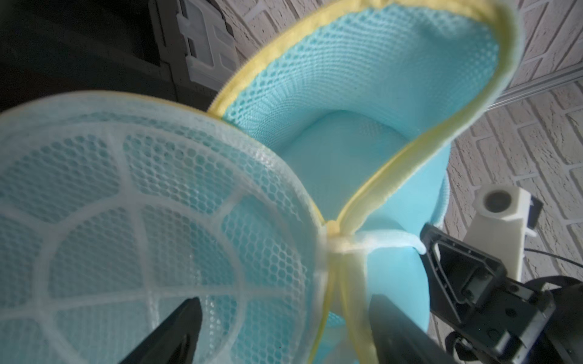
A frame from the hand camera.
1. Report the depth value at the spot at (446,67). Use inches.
Close to 3.1 inches.
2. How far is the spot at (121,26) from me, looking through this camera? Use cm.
Looks like 19.8 centimeters.
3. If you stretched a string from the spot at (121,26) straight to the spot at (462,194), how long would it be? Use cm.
84.5 centimeters
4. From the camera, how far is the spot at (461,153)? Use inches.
Roughly 26.0 inches from the viewpoint.
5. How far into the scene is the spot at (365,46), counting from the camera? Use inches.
Depth: 3.1 inches.
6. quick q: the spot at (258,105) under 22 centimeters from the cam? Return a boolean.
True
